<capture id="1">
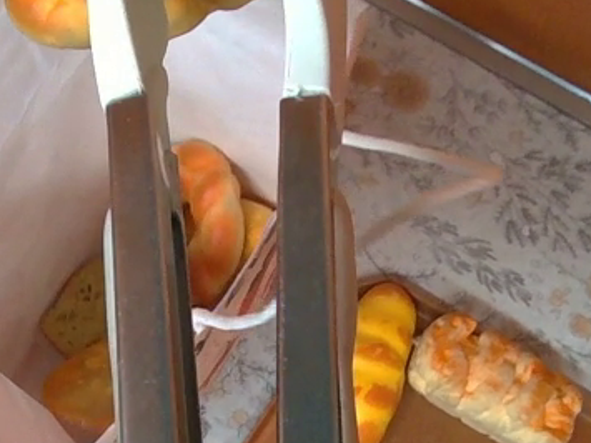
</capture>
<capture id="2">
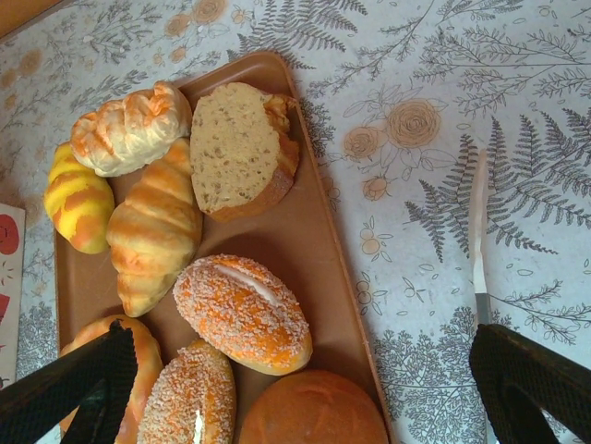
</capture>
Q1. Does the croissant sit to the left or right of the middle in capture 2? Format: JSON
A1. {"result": "left"}

